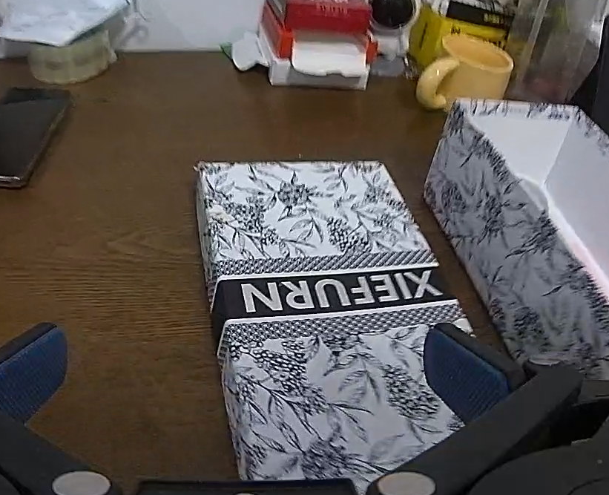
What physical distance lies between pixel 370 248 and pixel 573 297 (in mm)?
158

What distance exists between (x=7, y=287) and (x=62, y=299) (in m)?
0.046

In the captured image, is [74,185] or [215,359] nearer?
[215,359]

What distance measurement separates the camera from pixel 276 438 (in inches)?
11.66

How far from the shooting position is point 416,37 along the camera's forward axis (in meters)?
0.713

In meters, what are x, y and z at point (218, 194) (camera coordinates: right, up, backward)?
(-0.068, 0.042, -0.436)

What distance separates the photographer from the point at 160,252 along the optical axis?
17.16 inches

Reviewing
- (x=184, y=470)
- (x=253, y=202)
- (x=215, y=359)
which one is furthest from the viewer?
(x=253, y=202)

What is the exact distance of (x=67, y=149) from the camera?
50.5cm

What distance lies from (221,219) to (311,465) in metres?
0.200

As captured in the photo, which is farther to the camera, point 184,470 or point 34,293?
point 34,293

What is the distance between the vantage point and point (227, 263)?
1.256 ft

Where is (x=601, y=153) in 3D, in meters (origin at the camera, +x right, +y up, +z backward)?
(0.274, 0.078, -0.454)

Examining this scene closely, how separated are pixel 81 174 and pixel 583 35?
60.5 cm

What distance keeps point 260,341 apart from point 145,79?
0.416 meters

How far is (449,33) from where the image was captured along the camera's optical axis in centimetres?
67.1

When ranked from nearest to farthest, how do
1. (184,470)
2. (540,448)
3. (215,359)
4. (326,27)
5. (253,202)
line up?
(540,448), (184,470), (215,359), (253,202), (326,27)

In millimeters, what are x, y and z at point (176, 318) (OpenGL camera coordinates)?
(-91, -52, -393)

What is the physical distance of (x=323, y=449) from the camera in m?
0.297

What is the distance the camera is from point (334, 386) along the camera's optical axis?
32.9cm

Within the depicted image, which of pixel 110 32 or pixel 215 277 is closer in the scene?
pixel 215 277

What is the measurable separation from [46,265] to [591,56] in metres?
0.648

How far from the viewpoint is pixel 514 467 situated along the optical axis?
0.067 meters
